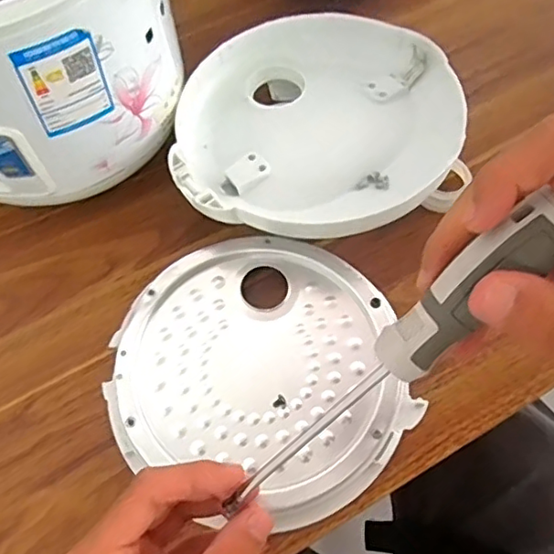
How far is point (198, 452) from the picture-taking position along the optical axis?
14.50 inches

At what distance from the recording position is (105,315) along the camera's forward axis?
0.43 metres

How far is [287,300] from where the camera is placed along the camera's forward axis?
0.41 m

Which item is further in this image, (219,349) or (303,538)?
(219,349)

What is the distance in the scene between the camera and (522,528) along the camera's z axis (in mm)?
483

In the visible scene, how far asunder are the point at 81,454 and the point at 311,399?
0.496ft

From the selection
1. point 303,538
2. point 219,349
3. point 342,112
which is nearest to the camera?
point 303,538

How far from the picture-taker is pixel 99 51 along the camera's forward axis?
0.35 m

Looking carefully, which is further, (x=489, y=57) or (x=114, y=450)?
(x=489, y=57)

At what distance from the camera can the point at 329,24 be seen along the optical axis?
1.584 feet

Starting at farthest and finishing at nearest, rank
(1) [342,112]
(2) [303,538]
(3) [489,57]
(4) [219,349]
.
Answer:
(3) [489,57] → (1) [342,112] → (4) [219,349] → (2) [303,538]

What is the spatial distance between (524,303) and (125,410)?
0.27 m

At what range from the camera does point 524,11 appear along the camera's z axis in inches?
22.33

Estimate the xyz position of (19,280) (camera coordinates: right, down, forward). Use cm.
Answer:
(-18.7, 0.3, 43.9)

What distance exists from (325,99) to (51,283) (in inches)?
9.87

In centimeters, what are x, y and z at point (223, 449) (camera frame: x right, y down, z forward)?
(-3.3, 10.8, 36.8)

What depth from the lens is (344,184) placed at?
0.44m

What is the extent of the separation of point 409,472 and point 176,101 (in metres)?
0.31

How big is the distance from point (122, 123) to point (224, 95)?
0.346 ft

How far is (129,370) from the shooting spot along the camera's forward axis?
0.39 meters

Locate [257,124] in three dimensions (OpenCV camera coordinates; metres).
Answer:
(-0.015, -0.118, 0.463)

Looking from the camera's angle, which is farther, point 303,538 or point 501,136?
point 501,136

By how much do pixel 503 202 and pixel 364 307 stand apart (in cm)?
21.9
